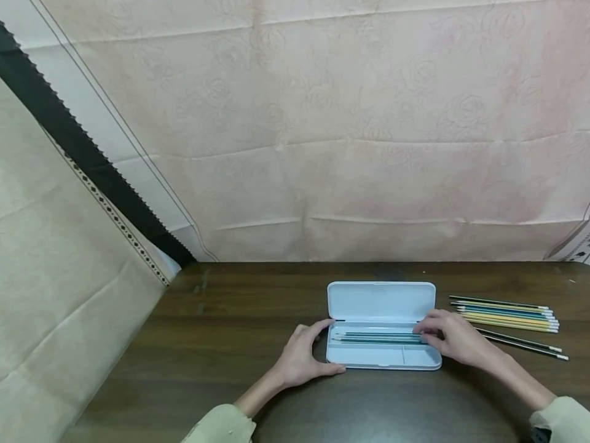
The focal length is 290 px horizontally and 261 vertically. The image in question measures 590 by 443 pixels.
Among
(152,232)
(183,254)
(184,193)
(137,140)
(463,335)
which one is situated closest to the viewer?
(463,335)

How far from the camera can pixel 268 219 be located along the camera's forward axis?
63.5 cm

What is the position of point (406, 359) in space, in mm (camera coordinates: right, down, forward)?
(196, 268, 488)

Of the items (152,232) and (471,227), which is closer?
(471,227)

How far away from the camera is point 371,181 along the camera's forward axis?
51.9cm

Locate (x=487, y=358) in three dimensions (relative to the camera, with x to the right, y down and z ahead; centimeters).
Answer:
(28.2, 22.3, 39.3)

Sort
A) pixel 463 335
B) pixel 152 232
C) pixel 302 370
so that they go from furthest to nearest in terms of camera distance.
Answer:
pixel 152 232
pixel 302 370
pixel 463 335

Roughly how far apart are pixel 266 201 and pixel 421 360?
431 millimetres

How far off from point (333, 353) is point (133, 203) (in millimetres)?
496

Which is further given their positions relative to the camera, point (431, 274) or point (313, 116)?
point (431, 274)

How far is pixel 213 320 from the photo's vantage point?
0.641m

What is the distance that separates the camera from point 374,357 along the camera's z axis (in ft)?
1.636

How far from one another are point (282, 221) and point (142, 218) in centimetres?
28.4

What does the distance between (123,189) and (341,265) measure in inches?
19.20

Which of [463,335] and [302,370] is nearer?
[463,335]

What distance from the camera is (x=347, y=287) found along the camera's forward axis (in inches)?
21.56

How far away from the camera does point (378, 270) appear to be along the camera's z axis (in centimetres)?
68.1

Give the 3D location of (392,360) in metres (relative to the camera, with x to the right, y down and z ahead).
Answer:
(0.170, 0.270, 0.490)

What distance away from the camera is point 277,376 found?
0.452 meters

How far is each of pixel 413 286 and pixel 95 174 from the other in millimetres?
604

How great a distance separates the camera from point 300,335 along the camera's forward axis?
20.55 inches

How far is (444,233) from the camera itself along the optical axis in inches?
22.99

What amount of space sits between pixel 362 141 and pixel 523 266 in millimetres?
524
